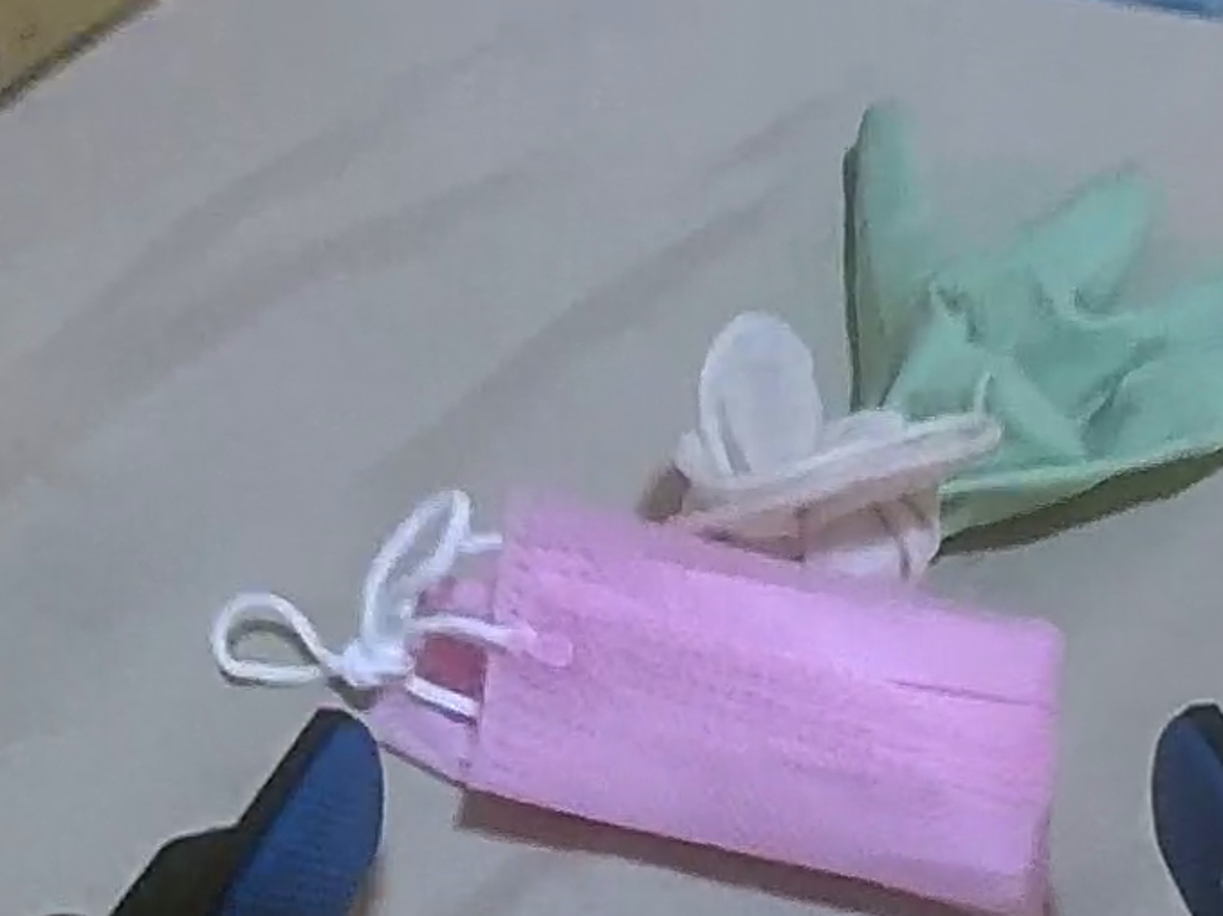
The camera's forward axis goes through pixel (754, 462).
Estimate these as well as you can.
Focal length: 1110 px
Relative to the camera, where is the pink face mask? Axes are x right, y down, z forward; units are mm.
(-23, 26, 129)
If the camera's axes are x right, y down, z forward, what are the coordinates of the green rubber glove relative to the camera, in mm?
(59, -9, 187)
